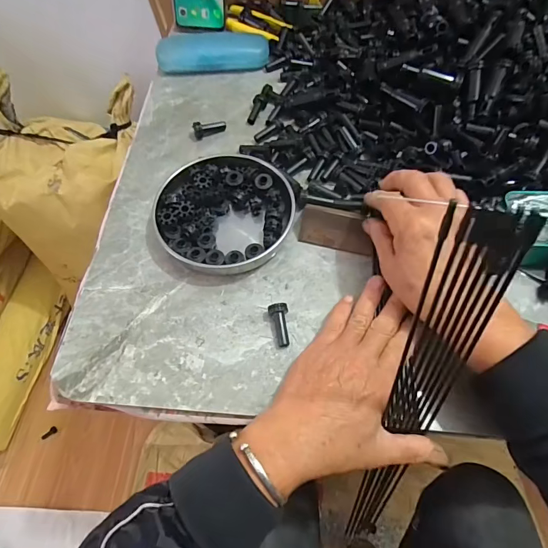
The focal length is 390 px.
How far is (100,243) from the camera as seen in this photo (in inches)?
16.28

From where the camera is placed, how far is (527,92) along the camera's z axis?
394 mm

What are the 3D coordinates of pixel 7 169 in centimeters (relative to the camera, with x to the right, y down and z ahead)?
(-53.0, -20.8, 77.6)

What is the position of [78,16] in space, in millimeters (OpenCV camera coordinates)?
(-398, -525, 793)

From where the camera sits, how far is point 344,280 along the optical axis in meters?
0.380

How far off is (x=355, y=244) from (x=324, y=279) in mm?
49

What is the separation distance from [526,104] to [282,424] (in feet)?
1.295

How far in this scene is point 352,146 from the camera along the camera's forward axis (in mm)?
455

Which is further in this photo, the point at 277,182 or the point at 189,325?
the point at 277,182

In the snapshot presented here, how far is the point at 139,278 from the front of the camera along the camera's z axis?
389 mm

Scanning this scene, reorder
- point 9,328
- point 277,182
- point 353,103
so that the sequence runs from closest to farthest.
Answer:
point 277,182, point 353,103, point 9,328

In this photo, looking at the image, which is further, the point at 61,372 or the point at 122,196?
the point at 122,196

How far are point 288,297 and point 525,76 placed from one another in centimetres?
32.7

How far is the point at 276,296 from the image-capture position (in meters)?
0.375

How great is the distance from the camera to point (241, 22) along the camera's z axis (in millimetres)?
588

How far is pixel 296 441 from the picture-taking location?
0.269m

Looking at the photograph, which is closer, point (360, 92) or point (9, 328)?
point (360, 92)

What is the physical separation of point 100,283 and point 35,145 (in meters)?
0.565

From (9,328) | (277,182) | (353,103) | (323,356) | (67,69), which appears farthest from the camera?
(9,328)

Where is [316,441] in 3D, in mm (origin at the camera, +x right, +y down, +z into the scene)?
(30, 117, 270)

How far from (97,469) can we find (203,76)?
3.333ft

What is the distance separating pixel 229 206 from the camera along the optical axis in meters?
0.433

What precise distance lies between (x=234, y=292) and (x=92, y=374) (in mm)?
144
